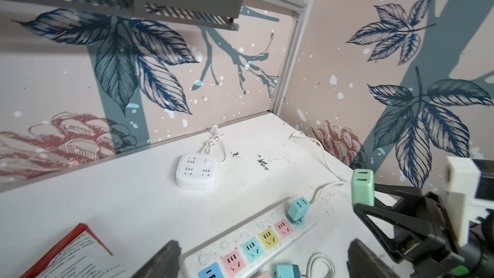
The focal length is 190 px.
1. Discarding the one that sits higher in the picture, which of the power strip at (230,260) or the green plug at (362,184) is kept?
The power strip
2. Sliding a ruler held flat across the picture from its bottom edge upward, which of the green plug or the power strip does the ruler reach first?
The power strip
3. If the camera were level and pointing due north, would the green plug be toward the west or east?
East
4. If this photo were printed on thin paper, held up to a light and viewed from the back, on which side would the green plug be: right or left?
Left
